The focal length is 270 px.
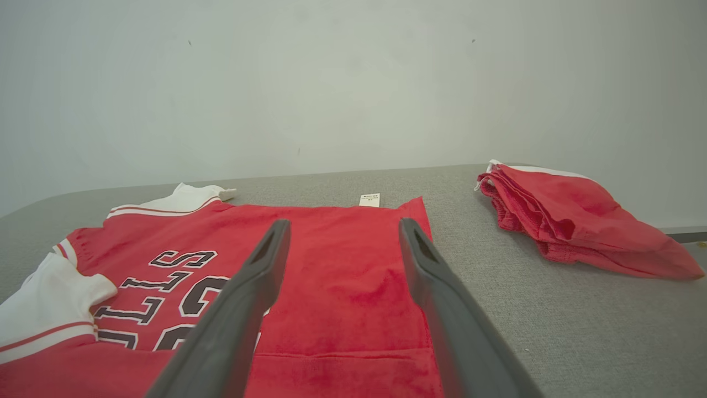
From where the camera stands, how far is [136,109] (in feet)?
1.99

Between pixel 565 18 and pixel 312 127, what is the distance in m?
0.55

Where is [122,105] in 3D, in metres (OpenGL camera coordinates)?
(-0.531, 0.261, -0.604)

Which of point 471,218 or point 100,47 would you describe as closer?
point 471,218

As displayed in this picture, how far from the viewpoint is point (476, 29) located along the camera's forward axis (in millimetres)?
515

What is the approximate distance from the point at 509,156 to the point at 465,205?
0.39 meters

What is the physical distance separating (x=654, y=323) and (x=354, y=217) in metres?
0.28

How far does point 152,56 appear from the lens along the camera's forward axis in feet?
1.82

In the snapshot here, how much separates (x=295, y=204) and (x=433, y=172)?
24.2cm

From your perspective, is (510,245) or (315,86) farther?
(315,86)

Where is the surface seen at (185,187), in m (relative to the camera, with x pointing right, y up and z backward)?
(-0.277, 0.054, -0.444)

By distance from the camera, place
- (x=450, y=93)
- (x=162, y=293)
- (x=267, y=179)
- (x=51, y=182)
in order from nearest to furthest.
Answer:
(x=162, y=293) < (x=267, y=179) < (x=450, y=93) < (x=51, y=182)

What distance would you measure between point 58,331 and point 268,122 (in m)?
0.52

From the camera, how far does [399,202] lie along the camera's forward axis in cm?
36.1

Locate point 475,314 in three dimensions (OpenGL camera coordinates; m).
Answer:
(0.031, -0.024, -0.069)

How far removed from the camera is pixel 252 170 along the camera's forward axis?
672 millimetres

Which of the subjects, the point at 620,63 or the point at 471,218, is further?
the point at 620,63

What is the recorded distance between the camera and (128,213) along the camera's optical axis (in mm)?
339

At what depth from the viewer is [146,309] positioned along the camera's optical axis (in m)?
0.23

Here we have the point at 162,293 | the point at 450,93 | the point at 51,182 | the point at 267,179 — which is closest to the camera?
the point at 162,293

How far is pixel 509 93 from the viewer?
0.57 meters

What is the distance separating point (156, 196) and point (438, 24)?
1.969ft

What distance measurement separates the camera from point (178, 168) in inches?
26.54
